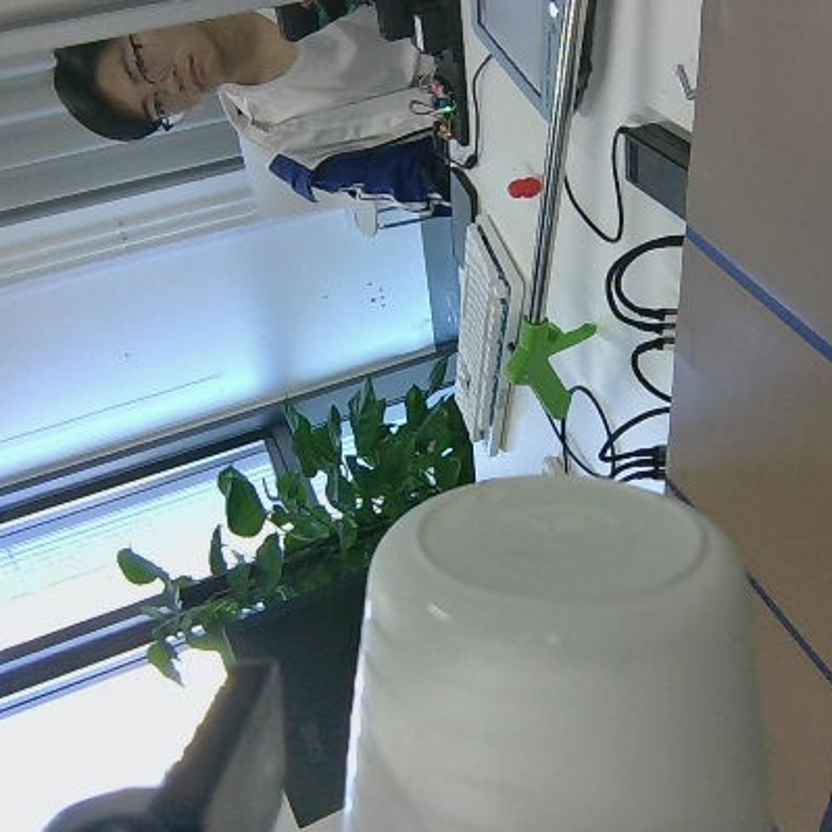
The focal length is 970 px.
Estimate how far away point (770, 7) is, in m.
0.51
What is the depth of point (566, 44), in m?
0.78
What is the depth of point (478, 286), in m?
1.29
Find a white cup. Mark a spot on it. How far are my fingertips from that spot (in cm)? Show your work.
Where the fingertips would meet: pixel (569, 680), depth ~ 16.0 cm
White cup: pixel (557, 674), depth ~ 12.3 cm
Forward = object depth - fingertip depth = 12.3 - 16.0 = -3.7 cm
Right of the fingertips ~ -0.4 cm
Down from the fingertips ~ -1.4 cm
Distance = sqrt(forward**2 + right**2 + down**2) = sqrt((-3.7)**2 + (-0.4)**2 + (-1.4)**2) = 4.0 cm
